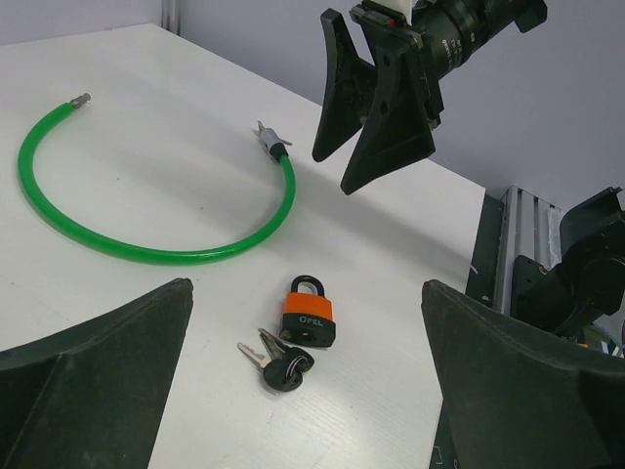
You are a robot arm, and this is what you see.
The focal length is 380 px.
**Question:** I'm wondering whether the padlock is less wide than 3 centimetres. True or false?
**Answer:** false

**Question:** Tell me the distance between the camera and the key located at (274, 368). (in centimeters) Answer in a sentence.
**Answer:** That's 28.6 centimetres.

